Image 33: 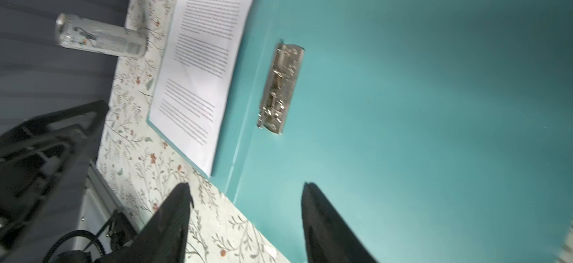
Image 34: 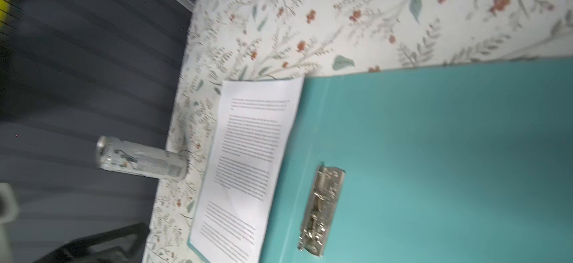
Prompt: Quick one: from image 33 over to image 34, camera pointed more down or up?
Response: up

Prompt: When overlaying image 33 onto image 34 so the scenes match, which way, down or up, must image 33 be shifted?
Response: down

